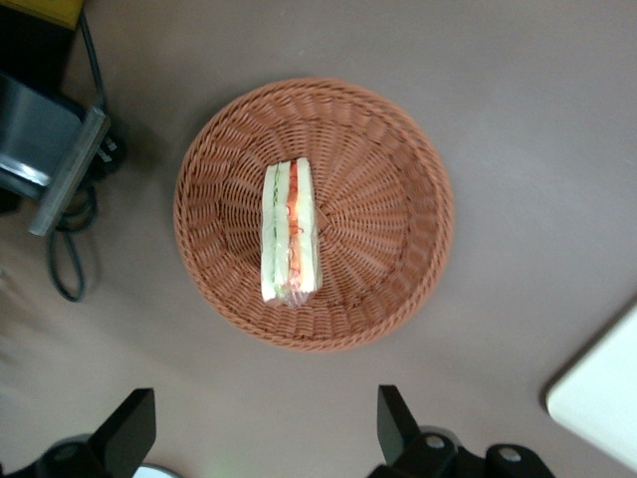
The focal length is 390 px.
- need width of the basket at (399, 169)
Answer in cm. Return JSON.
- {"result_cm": 29.0}
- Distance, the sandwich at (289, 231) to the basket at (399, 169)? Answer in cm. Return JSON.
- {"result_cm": 14.6}
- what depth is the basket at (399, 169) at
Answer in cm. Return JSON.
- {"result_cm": 42.3}
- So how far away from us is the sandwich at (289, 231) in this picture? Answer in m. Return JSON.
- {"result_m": 0.368}
